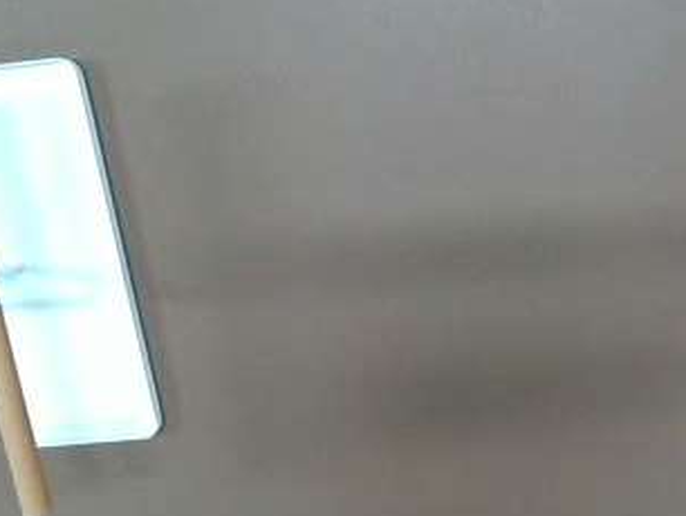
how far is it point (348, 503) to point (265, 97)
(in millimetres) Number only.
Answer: 265
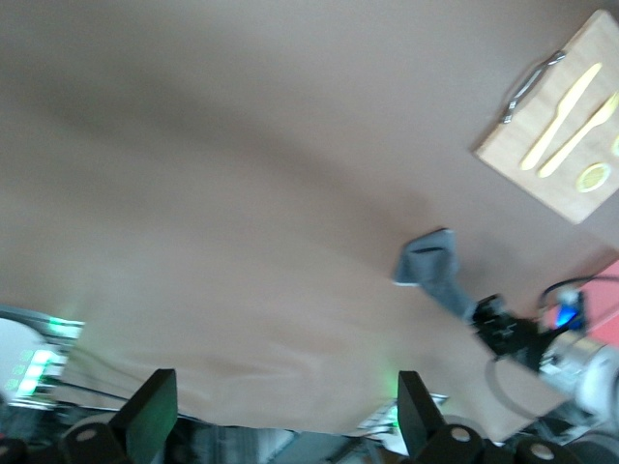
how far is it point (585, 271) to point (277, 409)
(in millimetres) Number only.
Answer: 841
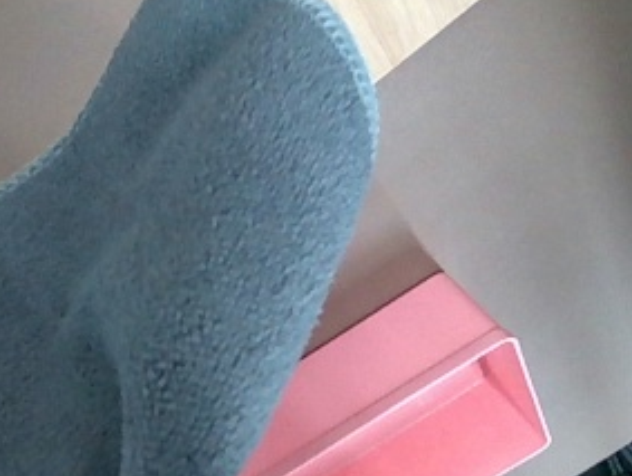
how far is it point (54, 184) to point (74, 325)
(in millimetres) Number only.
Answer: 32
